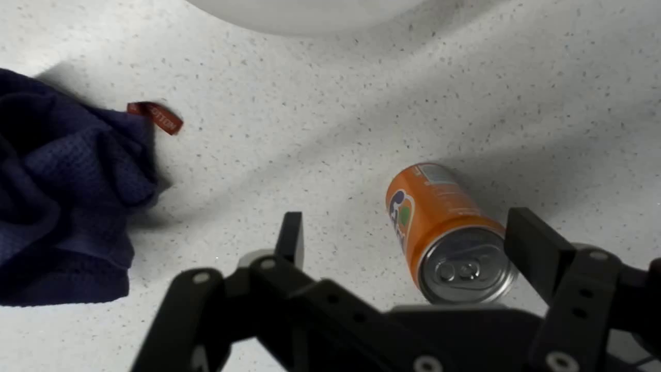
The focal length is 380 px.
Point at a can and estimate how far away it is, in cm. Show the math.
Location: (462, 269)
Edge pixels: (403, 251), (490, 218)
Span in pixels = √((490 − 403)² + (251 − 218)²) = 93 px
True span ≈ 5.0 cm
Depth = focal length × true span / span in pixels = 380 × 5.0 / 93 = 20.4 cm
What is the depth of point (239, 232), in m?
0.299
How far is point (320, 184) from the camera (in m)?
0.288
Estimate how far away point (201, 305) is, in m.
0.097
